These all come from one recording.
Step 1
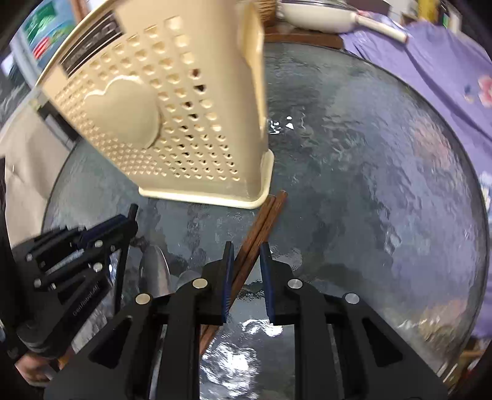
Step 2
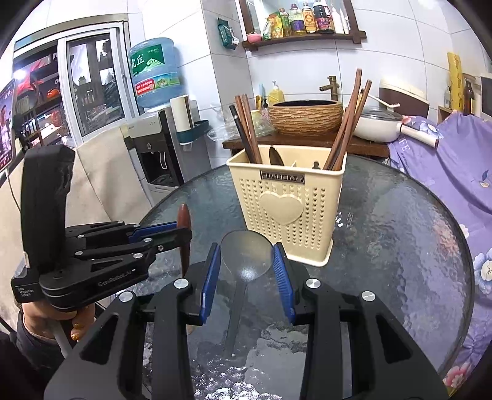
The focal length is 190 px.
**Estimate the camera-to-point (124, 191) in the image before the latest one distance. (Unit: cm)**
18.8 centimetres.

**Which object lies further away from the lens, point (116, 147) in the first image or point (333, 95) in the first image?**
Point (333, 95) in the first image.

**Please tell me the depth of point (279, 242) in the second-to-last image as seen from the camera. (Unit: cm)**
13.5 centimetres.

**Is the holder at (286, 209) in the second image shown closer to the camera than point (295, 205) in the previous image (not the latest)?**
No.

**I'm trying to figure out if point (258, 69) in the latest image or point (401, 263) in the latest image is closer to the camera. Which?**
Point (401, 263) in the latest image.

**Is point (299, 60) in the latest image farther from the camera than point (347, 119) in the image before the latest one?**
Yes.

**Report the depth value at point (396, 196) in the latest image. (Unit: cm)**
35.0 centimetres.

